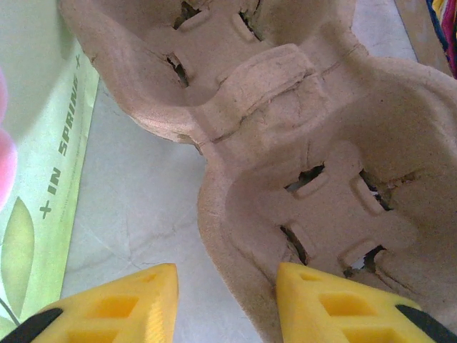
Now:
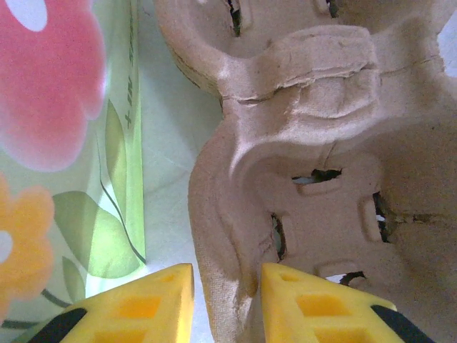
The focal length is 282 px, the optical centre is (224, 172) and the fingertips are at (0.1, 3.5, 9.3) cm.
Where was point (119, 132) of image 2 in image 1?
[27, 226]
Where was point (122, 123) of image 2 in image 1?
[34, 215]
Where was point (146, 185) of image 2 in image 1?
[71, 263]
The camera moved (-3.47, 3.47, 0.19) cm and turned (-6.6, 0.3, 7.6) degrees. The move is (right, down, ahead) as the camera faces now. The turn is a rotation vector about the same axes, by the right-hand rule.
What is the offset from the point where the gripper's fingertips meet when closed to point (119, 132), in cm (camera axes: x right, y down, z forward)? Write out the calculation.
Match in image 1: (27, 226)
Lens distortion: small
Without the rotation = (27, 226) rotated by (6.6, -0.3, -7.6) degrees = (35, 218)
Parallax in y = 218 - 132 = 86 px
Pixels from centre = 218 - 172 = 46 px
Depth = (focal length × move down - pixels from centre × move ahead) / parallax = (282 × 3.47 - 46 × 0.19) / 86 = (978.54 - 8.74) / 86 = 969.8 / 86 = 11.3 cm
Right of the camera = (x - centre x) × depth / focal length = (119 - 224) × 11.3 / 282 = -4.2 cm
Down from the camera = (y - centre y) × depth / focal length = (132 - 172) × 11.3 / 282 = -1.6 cm
Offset = (right, down, depth) - fingertips = (-4.2, -1.6, 11.3) - (0.1, 3.5, 9.3) = (-4.3, -5.1, 2.0) cm
Would closing now pinch that exact spot? no
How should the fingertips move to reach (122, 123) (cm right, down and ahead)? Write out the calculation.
Match in image 1: (34, 215)
Lens distortion: small
Without the rotation = (34, 215) rotated by (6.6, -0.3, -7.6) degrees = (40, 207)
Parallax in y = 207 - 123 = 84 px
Pixels from centre = 207 - 172 = 35 px
Depth = (focal length × move down - pixels from centre × move ahead) / parallax = (282 × 3.47 - 35 × 0.19) / 84 = (978.54 - 6.65) / 84 = 971.89 / 84 = 11.6 cm
Right of the camera = (x - centre x) × depth / focal length = (122 - 224) × 11.6 / 282 = -4.2 cm
Down from the camera = (y - centre y) × depth / focal length = (123 - 172) × 11.6 / 282 = -2.0 cm
Offset = (right, down, depth) - fingertips = (-4.2, -2.0, 11.6) - (0.1, 3.5, 9.3) = (-4.3, -5.5, 2.3) cm
Would closing now pinch that exact spot? no
